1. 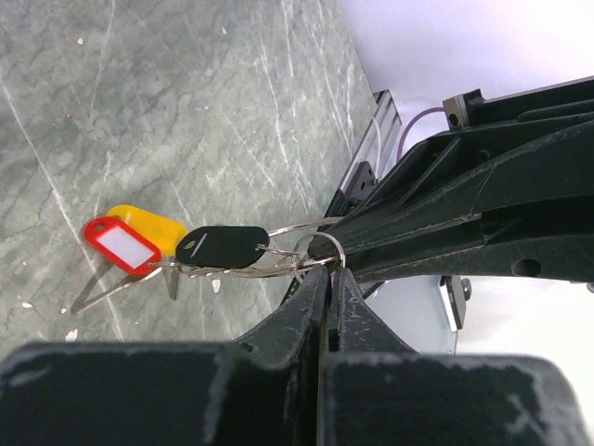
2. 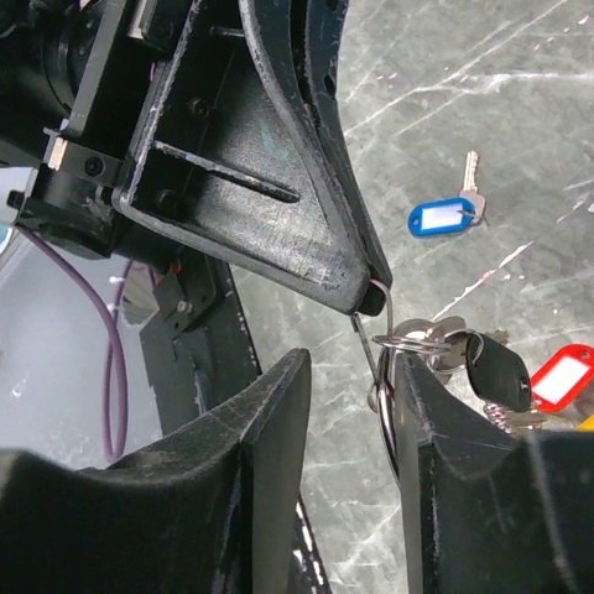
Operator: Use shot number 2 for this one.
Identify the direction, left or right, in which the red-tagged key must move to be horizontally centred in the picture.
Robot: Left
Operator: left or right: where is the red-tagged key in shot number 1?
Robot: Left
